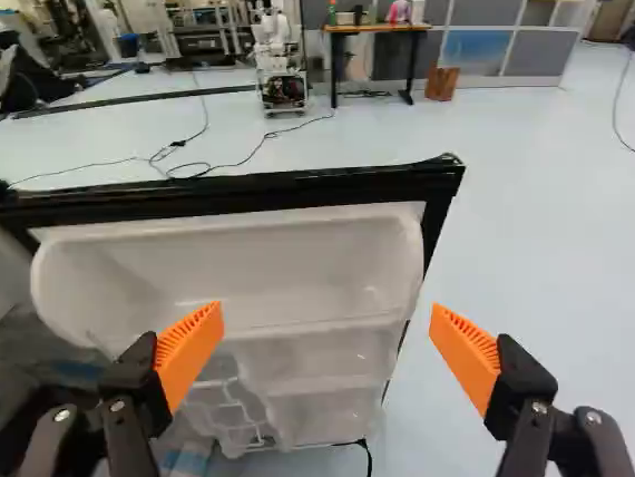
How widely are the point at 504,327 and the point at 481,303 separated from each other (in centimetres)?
11.7

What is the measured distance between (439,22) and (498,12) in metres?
0.71

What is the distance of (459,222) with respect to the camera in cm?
147.8

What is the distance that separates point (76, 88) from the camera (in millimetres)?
4472

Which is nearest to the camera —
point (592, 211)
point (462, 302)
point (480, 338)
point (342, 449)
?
point (480, 338)

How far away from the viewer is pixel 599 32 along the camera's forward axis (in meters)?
5.88

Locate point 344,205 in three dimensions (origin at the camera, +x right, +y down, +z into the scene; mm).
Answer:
(28, -33, 270)

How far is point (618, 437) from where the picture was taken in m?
0.08

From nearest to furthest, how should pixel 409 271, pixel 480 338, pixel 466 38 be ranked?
pixel 480 338
pixel 409 271
pixel 466 38

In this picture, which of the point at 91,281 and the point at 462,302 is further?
the point at 462,302

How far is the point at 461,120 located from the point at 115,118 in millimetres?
4029

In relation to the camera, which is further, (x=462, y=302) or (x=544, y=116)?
(x=544, y=116)

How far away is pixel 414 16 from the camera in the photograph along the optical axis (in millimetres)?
2754

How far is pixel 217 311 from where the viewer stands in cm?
17.7

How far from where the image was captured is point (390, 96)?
349.9 centimetres

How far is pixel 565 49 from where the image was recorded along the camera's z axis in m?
3.30

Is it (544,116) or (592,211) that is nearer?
(592,211)

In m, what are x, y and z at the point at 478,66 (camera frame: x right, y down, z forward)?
(2.098, -2.239, 3.431)

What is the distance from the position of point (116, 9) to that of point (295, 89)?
7.84 m

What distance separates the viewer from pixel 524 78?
3517 mm

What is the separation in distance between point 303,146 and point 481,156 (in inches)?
58.16

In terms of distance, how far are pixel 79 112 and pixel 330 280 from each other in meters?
5.00

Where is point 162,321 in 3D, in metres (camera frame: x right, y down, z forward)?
(-0.195, 0.105, 0.338)
